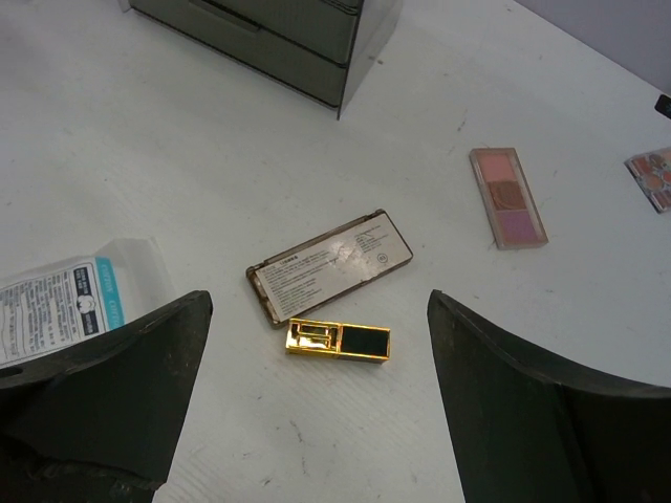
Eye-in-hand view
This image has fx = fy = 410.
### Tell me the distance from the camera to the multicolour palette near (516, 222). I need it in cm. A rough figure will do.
About 37 cm

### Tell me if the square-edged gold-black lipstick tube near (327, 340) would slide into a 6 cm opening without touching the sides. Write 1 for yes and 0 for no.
1

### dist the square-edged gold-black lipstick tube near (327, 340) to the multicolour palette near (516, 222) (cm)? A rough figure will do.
About 21 cm

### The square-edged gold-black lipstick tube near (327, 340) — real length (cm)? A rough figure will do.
About 7 cm

